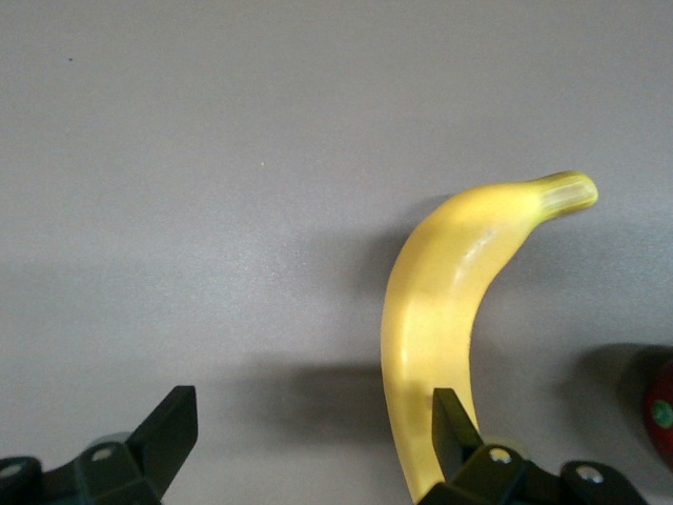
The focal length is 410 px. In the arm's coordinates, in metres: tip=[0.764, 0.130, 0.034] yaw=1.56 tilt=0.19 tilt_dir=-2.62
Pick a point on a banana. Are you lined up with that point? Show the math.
Banana: pixel (442, 315)
Going straight down, the gripper lands at: (325, 389)
Gap right in the image ≈ 0.052 m
Gap up in the image ≈ 0.039 m
Image right, in the arm's axes = (cos(yaw), sin(yaw)) = (cos(1.56), sin(1.56)) = (0.011, 1.000)
Image up, in the arm's axes = (-sin(yaw), cos(yaw)) = (-1.000, 0.011)
Move = gap right * image right + gap up * image up = 0.052 * (0.011, 1.000) + 0.039 * (-1.000, 0.011) = (-0.038, 0.052) m
New position = tip + move = (0.764, 0.130) + (-0.038, 0.052) = (0.726, 0.182) m
Distance to move = sqrt((-0.038)^2 + 0.052^2) = 0.064 m
Lined up (within 0.02 m)? 0.064 >= 0.02, so no
